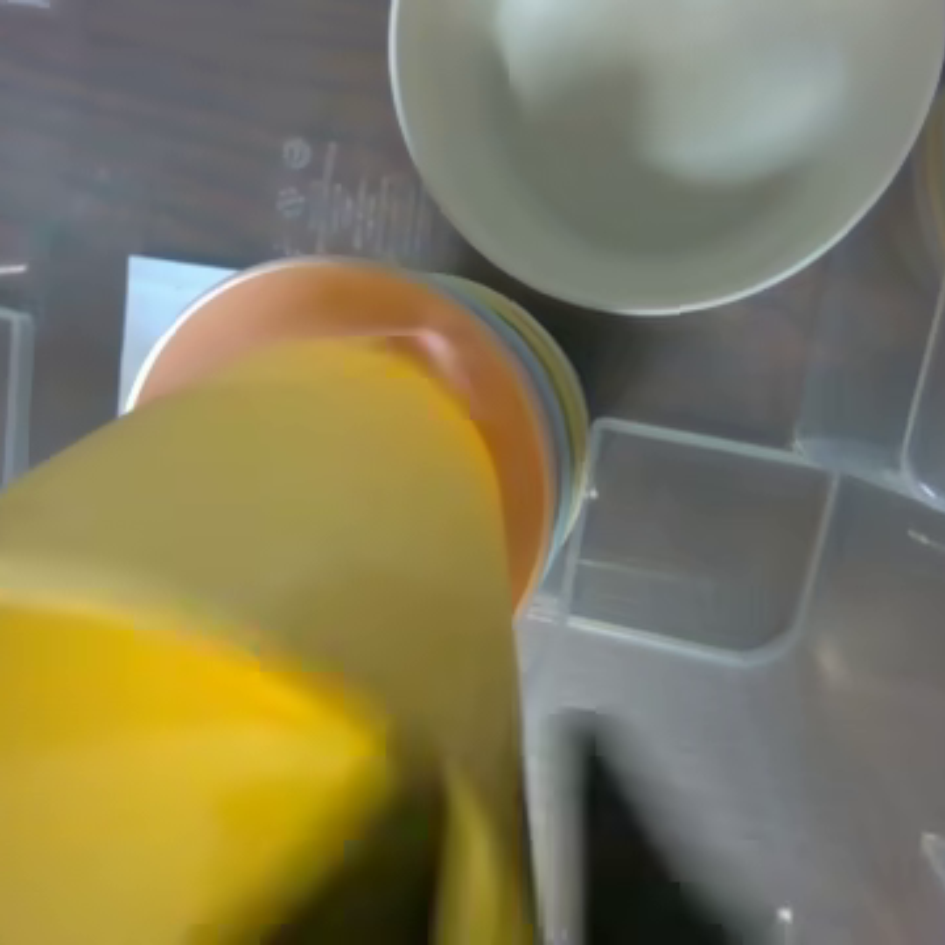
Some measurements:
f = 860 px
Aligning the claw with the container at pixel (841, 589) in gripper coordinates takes 4.1 inches to the right and 2.9 inches down.
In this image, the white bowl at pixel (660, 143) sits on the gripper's right.
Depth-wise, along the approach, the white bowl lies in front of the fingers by 6.9 inches.
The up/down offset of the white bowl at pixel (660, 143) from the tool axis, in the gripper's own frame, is 2.2 inches up.
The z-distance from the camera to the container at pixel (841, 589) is 10.5 inches.
